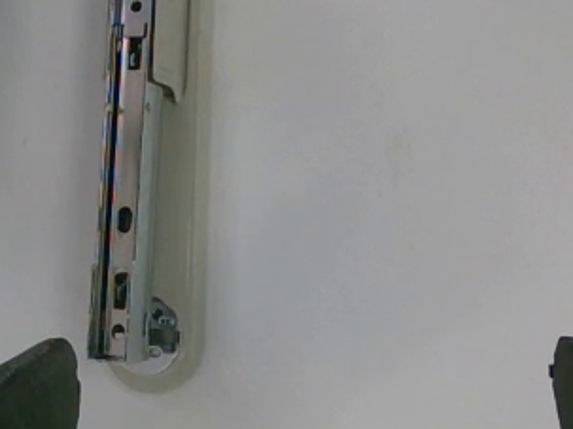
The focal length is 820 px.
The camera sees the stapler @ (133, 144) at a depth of 0.274m.
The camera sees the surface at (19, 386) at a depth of 0.121m.
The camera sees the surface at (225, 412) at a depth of 0.288m.
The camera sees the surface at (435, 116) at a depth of 0.270m.
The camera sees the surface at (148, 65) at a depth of 0.275m.
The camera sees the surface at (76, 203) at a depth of 0.313m.
